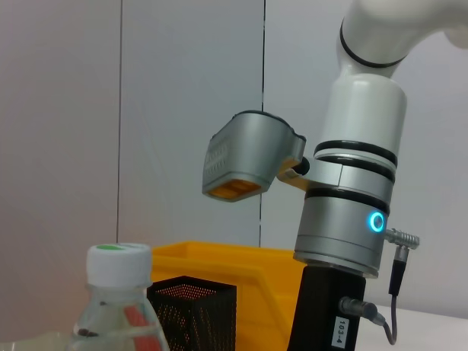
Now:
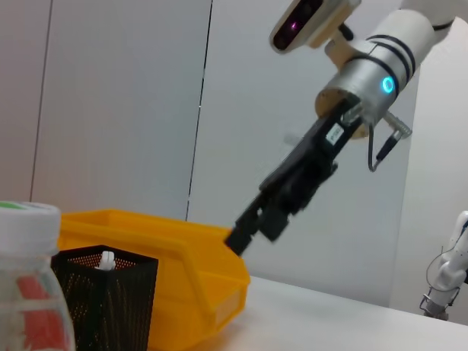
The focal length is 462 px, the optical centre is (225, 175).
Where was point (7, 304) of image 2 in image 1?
[117, 331]
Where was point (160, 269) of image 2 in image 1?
[239, 296]
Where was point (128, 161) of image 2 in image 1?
[200, 195]
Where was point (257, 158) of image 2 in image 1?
hidden
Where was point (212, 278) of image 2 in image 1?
[290, 301]
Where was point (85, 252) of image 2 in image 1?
[170, 283]
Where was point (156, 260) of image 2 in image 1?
[234, 287]
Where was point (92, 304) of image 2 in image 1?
[181, 331]
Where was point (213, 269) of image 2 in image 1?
[290, 293]
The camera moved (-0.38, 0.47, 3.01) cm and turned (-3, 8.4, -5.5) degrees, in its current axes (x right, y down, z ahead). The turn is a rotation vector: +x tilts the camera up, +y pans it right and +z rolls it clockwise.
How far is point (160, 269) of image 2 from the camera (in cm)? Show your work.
Same point in image 1: (239, 296)
Lens distortion: small
With the camera's turn undone = (239, 296) rotated by (3, -8.4, 5.5) degrees = (161, 269)
Shift in x = 161 - 160 = 1 px, too small to triangulate
Estimated depth: about 48.2 cm
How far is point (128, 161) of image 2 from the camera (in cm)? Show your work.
Same point in image 1: (200, 195)
Lens distortion: small
With the camera's turn undone = (200, 195) rotated by (3, -8.4, 5.5) degrees = (130, 165)
Shift in y = 165 - 161 = 4 px, too small to triangulate
Estimated depth: about 74.6 cm
